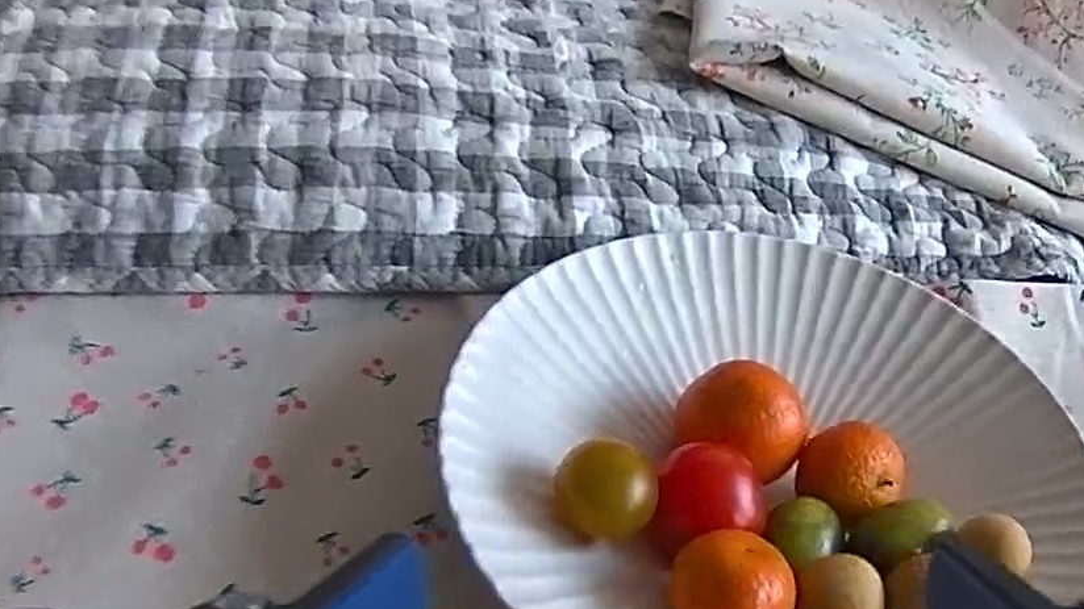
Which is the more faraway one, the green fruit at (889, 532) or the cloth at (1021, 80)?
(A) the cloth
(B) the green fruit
A
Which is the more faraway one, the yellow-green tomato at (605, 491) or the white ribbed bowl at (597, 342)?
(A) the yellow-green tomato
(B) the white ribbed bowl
B
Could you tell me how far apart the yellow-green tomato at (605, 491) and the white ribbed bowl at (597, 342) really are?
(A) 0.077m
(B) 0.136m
A
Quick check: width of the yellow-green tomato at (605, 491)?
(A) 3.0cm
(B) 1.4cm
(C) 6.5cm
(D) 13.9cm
A
